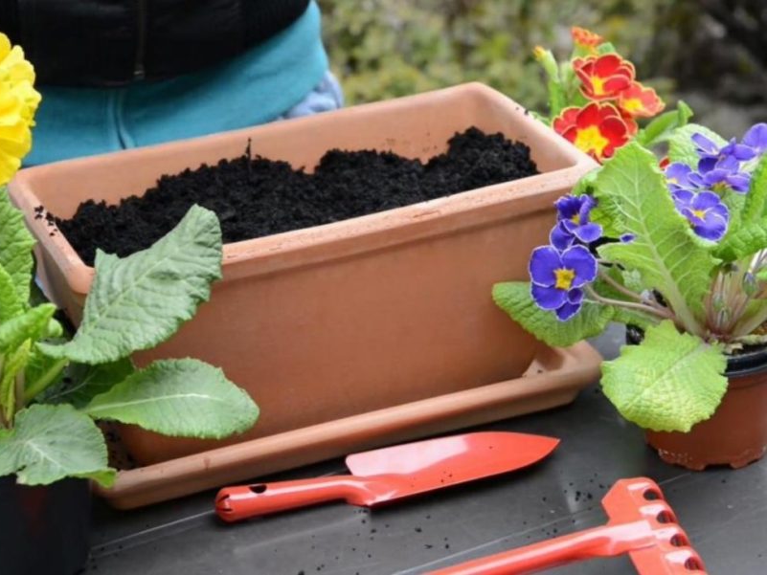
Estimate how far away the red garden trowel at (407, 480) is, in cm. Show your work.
Opposite edges: (216, 510), (558, 441)
Real span ≈ 22.9 cm
Apparent span = √((558 - 216)² + (510 - 441)²) = 349 px
Focal length ≈ 2780 px
Distance = focal length · real span / apparent span = 2780 · 22.9 / 349 = 182.4 cm
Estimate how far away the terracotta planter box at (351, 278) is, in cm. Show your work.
Opposite edges: (45, 293), (594, 164)
Real span ≈ 37.5 cm
Apparent span = √((594 - 45)² + (293 - 164)²) = 564 px
Distance = focal length · real span / apparent span = 2780 · 37.5 / 564 = 184.8 cm
